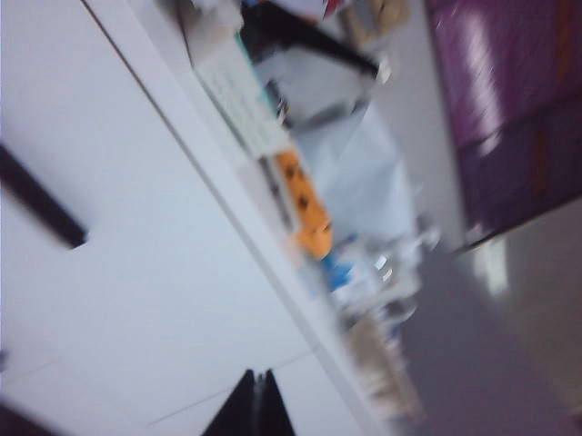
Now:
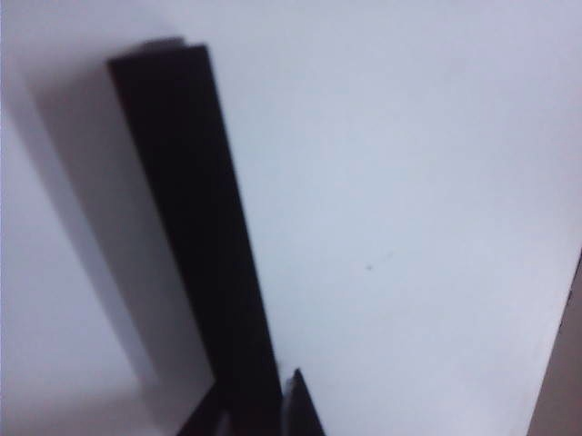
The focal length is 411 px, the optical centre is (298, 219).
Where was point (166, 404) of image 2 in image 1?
out of view
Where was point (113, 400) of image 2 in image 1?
out of view
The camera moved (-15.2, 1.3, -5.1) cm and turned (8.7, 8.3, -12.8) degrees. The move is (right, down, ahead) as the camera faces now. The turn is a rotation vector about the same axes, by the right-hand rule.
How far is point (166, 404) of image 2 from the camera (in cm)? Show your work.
In image 1: out of view, so can't triangulate
Estimated depth ≈ 10.7 cm
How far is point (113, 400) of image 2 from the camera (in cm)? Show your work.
In image 1: out of view, so can't triangulate
Estimated depth ≈ 10.4 cm
